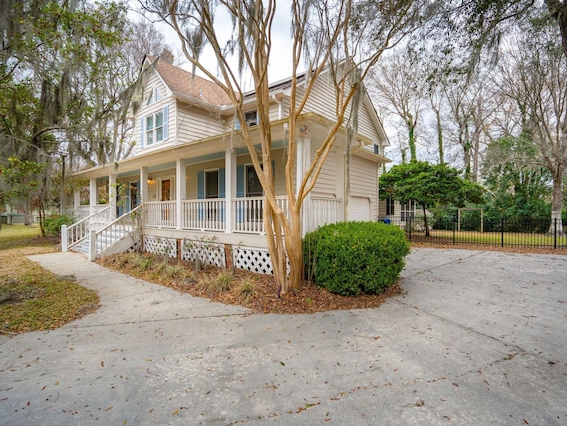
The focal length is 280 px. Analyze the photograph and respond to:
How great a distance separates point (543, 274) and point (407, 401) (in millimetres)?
6629

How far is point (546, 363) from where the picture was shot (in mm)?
2830

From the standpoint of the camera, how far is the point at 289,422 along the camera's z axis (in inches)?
83.7

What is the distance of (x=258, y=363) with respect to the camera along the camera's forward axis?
2971mm

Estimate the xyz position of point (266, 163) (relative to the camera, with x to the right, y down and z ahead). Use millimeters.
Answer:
(-289, -879, 4984)

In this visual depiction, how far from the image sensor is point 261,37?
4.82m

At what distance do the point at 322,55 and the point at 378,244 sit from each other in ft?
12.8

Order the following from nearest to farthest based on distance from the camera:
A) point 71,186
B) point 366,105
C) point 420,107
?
point 71,186, point 366,105, point 420,107

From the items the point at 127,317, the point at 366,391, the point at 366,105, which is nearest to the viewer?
the point at 366,391

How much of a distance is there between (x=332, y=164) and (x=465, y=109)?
17974 millimetres

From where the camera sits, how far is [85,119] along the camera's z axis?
7.92 meters

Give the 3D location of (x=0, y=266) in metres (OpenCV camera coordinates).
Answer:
(-7.73, 1.47, 7.99)

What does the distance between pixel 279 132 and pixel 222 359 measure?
5.39 metres

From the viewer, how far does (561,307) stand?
4.41 metres

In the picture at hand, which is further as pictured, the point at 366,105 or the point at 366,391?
the point at 366,105

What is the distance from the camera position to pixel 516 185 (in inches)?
722

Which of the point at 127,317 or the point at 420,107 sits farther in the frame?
the point at 420,107

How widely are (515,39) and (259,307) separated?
15.8 metres

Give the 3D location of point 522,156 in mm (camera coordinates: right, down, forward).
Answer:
(14404, -3423, 16550)

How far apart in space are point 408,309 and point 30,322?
564 cm

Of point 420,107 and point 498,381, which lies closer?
point 498,381

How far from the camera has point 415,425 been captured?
205cm

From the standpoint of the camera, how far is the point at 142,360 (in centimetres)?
309
